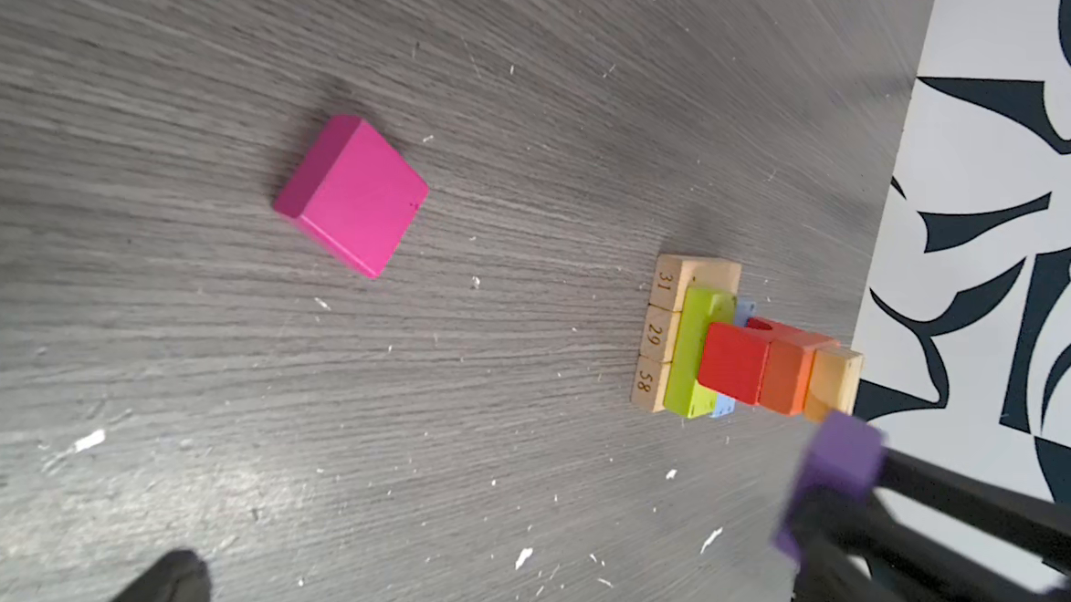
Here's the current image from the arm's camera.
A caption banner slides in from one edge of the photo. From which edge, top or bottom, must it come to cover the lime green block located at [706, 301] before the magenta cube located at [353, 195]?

bottom

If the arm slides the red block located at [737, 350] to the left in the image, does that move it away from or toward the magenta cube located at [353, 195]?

toward

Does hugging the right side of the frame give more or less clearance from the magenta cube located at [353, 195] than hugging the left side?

more

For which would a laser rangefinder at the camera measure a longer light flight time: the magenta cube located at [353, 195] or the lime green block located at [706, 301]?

the lime green block

